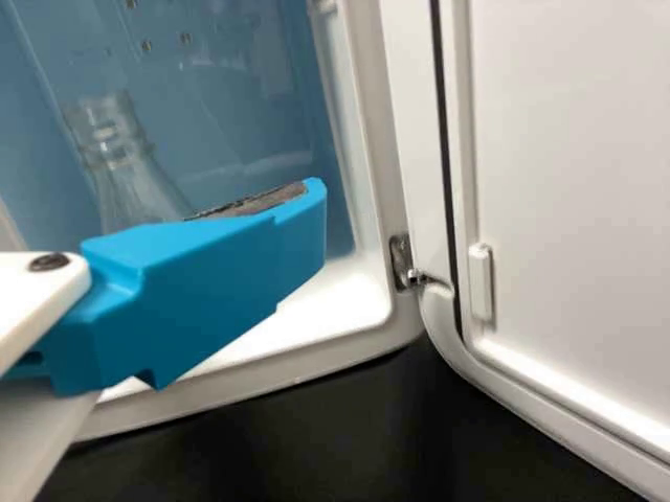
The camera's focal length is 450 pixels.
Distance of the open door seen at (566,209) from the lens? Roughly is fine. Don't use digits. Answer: six inches
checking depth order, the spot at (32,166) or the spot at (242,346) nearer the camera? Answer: the spot at (242,346)
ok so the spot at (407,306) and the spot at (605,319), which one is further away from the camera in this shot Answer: the spot at (407,306)
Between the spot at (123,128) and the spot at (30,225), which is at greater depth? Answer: the spot at (30,225)
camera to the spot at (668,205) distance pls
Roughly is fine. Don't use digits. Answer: five inches
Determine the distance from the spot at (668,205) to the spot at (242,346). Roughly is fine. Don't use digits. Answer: eight inches
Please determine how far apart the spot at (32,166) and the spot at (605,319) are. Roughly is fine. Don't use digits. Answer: fourteen inches
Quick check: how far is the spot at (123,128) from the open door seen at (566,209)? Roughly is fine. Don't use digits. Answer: eight inches
